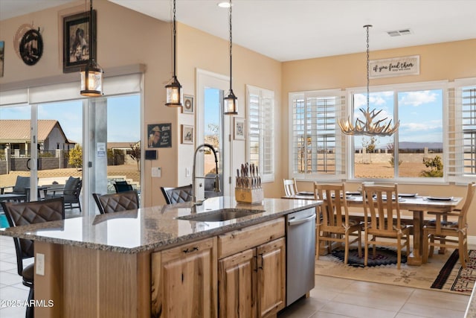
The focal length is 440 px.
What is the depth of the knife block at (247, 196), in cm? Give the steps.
Endpoints: (235, 196), (263, 196)
Actual span ≈ 25.6 cm
Span in the image = 263 - 235 = 28 px
Distance = focal length * actual span / span in the image = 440 * 25.6 / 28 = 402.3 cm
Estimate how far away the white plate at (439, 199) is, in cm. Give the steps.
Endpoints: (426, 198), (452, 199)
Actual span ≈ 33.0 cm
Span in the image = sqrt((452 - 426)^2 + (199 - 198)^2) = 26 px
Distance = focal length * actual span / span in the image = 440 * 33.0 / 26 = 558.5 cm
